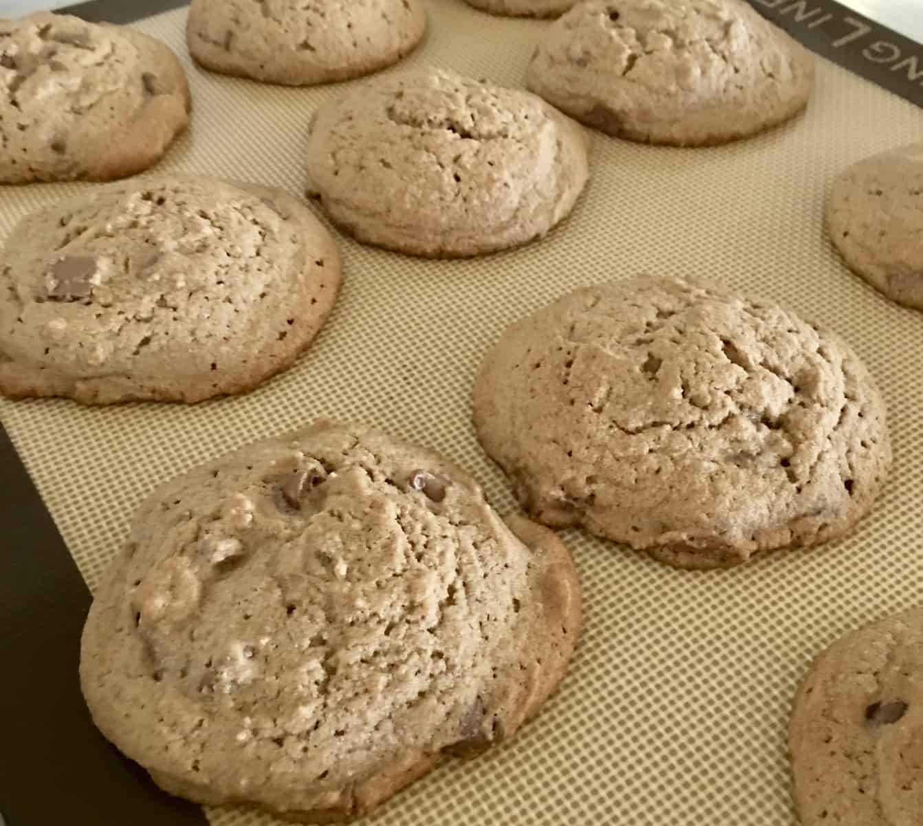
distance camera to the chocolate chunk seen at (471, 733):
23.2 cm
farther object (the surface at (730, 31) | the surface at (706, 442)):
the surface at (730, 31)
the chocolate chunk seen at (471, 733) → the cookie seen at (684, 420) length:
6.6 cm
